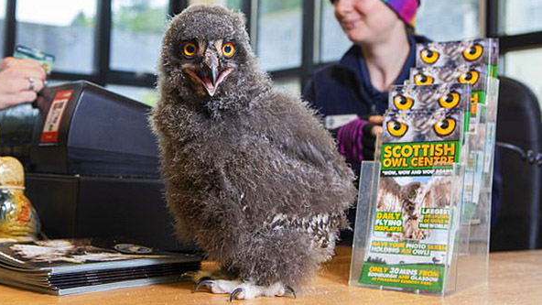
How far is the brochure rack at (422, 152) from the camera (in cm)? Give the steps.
Opposite edges: (437, 42), (418, 293)
Physical span ≈ 33.0 cm
Span in the image = √((437 - 418)² + (293 - 42)²) = 252 px
Focal length ≈ 640 px
Depth = focal length · physical span / span in the image = 640 · 33.0 / 252 = 83.8 cm
